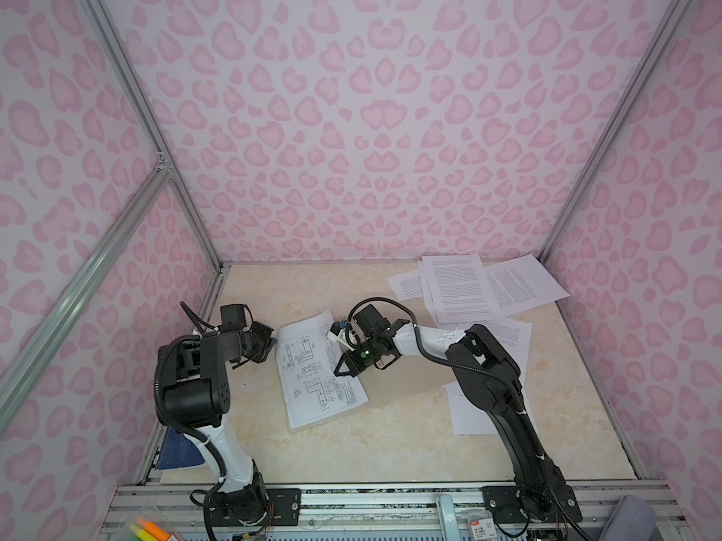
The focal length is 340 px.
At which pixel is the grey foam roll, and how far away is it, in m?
(632, 523), 0.694 m
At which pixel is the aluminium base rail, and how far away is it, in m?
(449, 513), 0.701 m
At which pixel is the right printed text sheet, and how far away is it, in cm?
(520, 284), 117.0 cm
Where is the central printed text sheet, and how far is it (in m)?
(460, 290), 1.151 m
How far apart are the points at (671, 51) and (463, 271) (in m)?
0.721
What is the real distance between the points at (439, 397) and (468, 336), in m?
0.345
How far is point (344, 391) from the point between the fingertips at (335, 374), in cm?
5.4
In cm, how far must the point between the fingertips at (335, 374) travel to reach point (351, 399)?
8.3
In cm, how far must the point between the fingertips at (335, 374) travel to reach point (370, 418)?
15.2
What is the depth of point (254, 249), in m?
1.227
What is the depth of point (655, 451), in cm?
80.6
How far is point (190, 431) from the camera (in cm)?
53.0
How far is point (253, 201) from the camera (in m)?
1.076
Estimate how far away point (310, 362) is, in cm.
97.8
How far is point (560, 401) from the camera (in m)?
0.898
